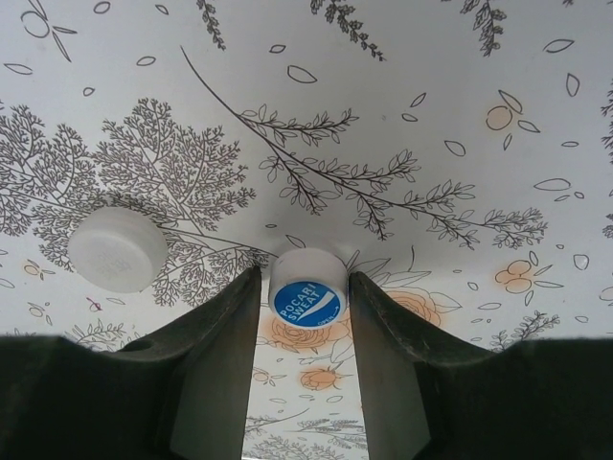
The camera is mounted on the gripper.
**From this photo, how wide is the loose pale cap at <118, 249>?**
Roughly 3.1 cm.

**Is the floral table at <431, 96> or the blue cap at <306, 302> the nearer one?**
The floral table.

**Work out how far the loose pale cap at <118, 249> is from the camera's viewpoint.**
Roughly 12.9 cm.

